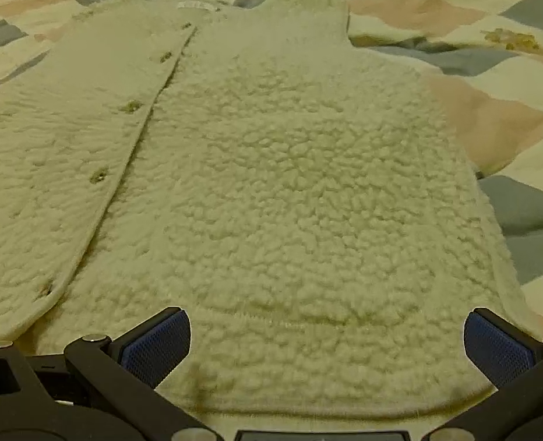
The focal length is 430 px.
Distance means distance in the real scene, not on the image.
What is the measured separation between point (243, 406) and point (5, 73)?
1.818 ft

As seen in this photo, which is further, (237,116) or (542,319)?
(237,116)

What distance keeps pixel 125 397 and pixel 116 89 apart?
1.104 ft

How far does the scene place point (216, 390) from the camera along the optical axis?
0.566 feet

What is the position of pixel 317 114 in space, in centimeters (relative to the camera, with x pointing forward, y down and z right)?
(28.9, -7.2, 3.0)

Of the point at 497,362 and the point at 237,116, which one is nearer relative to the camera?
the point at 497,362

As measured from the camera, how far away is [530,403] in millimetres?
62

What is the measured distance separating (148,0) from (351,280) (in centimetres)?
53.8

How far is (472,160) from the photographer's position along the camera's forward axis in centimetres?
32.0

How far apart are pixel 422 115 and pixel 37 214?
26.8cm

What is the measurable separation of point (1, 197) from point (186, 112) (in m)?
0.152

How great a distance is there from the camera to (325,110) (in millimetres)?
292

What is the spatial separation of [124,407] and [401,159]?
0.751 ft

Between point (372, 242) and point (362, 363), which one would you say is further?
point (372, 242)

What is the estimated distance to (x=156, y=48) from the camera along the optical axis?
1.381 feet

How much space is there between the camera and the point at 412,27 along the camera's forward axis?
0.503 metres

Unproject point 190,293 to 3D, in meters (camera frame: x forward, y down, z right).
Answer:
(0.202, 0.034, -0.038)

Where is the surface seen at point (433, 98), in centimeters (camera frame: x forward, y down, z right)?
(30.5, -9.3, 12.1)

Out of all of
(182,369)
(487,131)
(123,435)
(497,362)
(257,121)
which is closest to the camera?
(123,435)

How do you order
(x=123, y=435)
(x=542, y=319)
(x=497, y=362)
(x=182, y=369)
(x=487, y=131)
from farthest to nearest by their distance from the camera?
(x=487, y=131), (x=542, y=319), (x=182, y=369), (x=497, y=362), (x=123, y=435)

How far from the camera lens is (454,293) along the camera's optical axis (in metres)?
0.200

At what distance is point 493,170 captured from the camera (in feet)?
1.032

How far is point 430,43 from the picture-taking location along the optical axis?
0.482 m
